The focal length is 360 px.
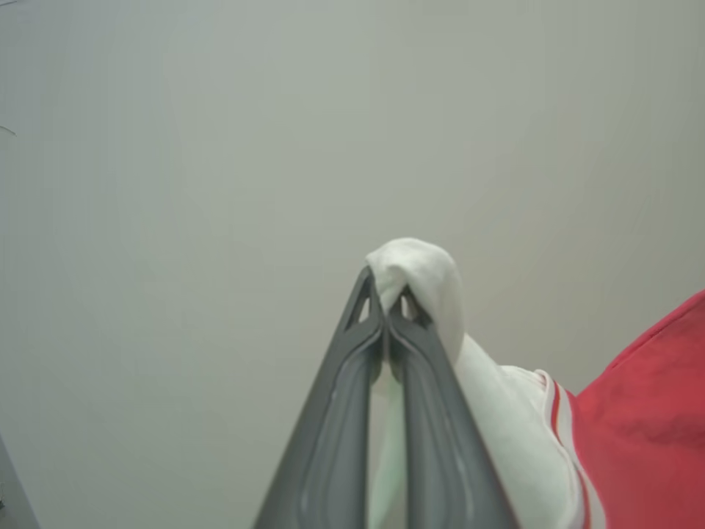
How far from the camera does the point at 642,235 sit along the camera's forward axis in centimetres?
50.4

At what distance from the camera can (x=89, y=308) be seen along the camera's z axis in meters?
0.422

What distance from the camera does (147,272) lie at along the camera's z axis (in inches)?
17.28

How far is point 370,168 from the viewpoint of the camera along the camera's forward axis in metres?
0.453

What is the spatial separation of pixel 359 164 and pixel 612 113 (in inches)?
14.81

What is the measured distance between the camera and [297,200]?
43.8 centimetres

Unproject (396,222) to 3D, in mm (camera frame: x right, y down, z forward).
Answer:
(58, -55, 467)

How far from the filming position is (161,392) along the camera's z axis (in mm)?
428

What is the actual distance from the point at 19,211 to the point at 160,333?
22.6cm

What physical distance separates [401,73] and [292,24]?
149mm

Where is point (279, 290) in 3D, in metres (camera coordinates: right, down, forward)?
(-0.090, 0.032, 0.447)

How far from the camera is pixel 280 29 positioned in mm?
438

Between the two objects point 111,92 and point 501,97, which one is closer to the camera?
point 111,92

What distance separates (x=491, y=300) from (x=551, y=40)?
0.373 metres

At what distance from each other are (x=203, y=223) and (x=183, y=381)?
0.616 feet

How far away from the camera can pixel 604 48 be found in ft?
1.558

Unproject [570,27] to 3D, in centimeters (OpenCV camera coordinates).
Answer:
(30.6, -33.4, 46.9)

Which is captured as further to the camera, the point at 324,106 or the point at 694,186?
the point at 694,186

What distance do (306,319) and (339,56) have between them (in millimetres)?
335

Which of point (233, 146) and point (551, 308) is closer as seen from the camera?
point (233, 146)

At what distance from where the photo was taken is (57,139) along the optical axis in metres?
0.421
